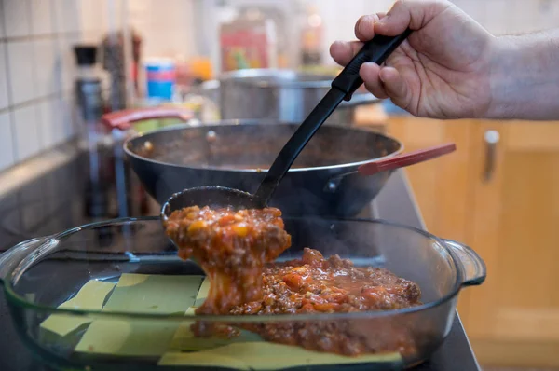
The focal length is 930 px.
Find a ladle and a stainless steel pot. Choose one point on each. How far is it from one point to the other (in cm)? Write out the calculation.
Ladle: at (295, 141), depth ≈ 85.6 cm
Stainless steel pot: at (278, 95), depth ≈ 121.2 cm
Offset in the image plane ≈ 7.8 cm
Depth offset = 121.2 − 85.6 = 35.6 cm
Total distance = √(offset in the image plane² + depth offset²) = √(7.8² + 35.6²) = 36.4 cm
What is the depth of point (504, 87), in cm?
96.2
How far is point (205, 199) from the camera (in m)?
0.84
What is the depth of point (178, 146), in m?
1.06
